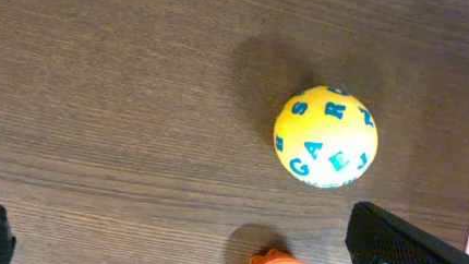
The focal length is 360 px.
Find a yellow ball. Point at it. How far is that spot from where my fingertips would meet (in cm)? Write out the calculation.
Where the fingertips would meet: at (180, 223), depth ~ 9.5 cm
Yellow ball: at (326, 135), depth ~ 21.1 cm
Forward = object depth - fingertip depth = 21.1 - 9.5 = 11.6 cm
Right of the fingertips ~ 8.6 cm
Down from the fingertips ~ -1.1 cm
Total distance = sqrt(forward**2 + right**2 + down**2) = sqrt(11.6**2 + 8.6**2 + (-1.1)**2) = 14.5 cm
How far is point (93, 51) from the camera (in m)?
0.258
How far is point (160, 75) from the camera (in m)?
0.263
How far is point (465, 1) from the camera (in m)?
0.301
